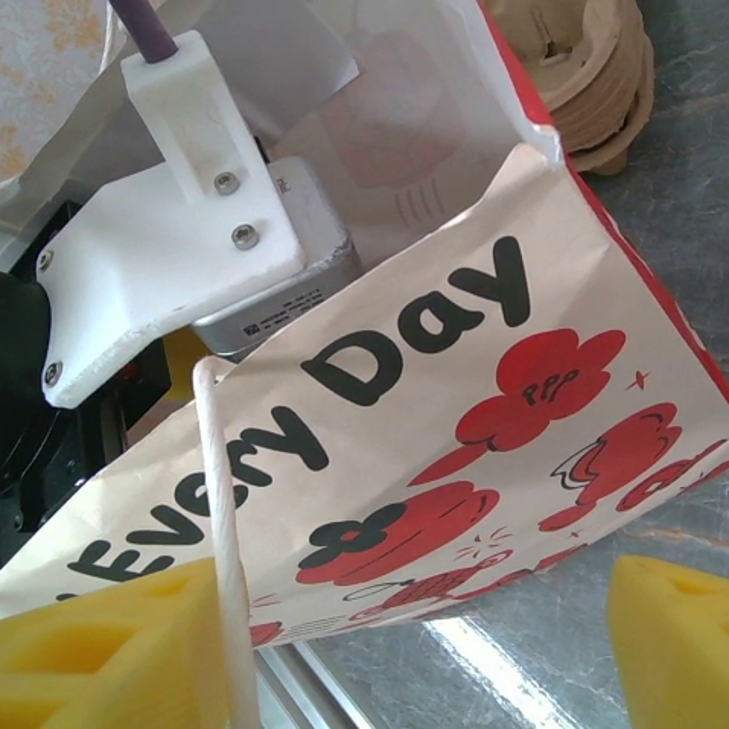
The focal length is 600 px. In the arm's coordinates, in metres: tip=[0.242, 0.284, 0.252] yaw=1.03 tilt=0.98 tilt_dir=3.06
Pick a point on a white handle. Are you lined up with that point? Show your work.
White handle: at (221, 502)
Where the gripper would land, going straight down: (702, 594)
Error right in the picture: about -0.014 m
Error up in the picture: about 0.010 m
Picture right, in the arm's axes = (cos(yaw), sin(yaw)) = (cos(1.03), sin(1.03)) = (0.515, 0.857)
Picture up, in the arm's axes = (-sin(yaw), cos(yaw)) = (-0.857, 0.515)
Move = error right * picture right + error up * picture up = -0.014 * (0.515, 0.857) + 0.010 * (-0.857, 0.515) = (-0.016, -0.007) m
New position = tip + move = (0.242, 0.284) + (-0.016, -0.007) = (0.226, 0.277) m
Length of the move = sqrt((-0.016)^2 + (-0.007)^2) = 0.017 m
Lined up (within 0.02 m)? 0.017 < 0.02, so yes
